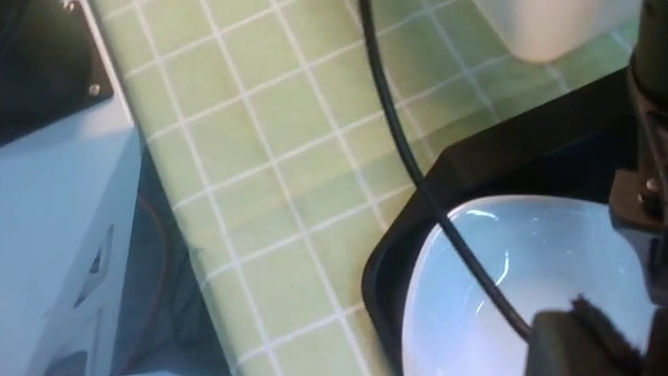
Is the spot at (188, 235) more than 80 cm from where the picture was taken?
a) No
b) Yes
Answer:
a
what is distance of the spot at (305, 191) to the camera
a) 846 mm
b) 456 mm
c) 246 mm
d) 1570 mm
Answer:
b
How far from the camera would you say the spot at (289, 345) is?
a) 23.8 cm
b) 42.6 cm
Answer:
b
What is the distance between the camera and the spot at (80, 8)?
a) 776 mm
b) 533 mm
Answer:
b
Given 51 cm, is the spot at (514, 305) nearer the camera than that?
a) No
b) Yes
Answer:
b
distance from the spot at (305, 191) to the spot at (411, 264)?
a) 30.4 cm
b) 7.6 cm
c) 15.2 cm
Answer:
b
